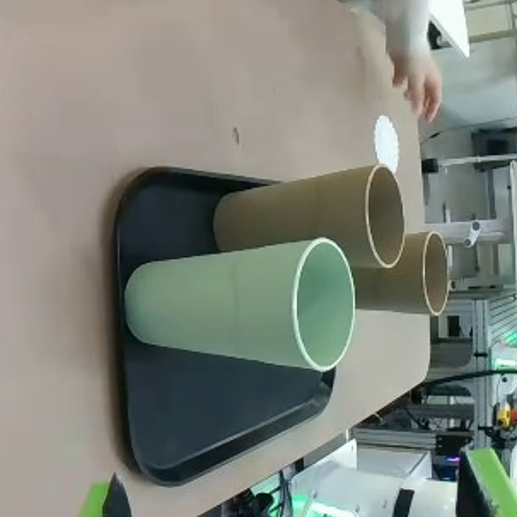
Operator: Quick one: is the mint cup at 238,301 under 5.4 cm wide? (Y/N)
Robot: N
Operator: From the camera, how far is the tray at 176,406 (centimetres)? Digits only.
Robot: 50.4
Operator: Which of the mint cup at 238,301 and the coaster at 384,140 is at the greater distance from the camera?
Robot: coaster
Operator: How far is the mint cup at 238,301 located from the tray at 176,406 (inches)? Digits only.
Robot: 6.3
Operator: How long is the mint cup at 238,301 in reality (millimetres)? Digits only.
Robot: 172
